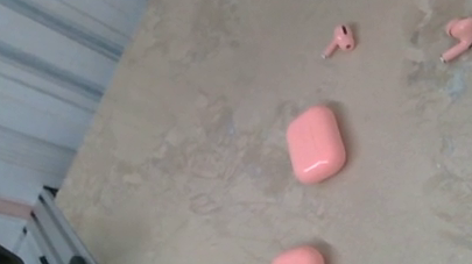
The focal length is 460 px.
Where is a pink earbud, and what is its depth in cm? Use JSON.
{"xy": [464, 29], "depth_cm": 29.9}
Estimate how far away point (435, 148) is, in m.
0.30
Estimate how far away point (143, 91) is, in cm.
61.5
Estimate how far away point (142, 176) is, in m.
0.54
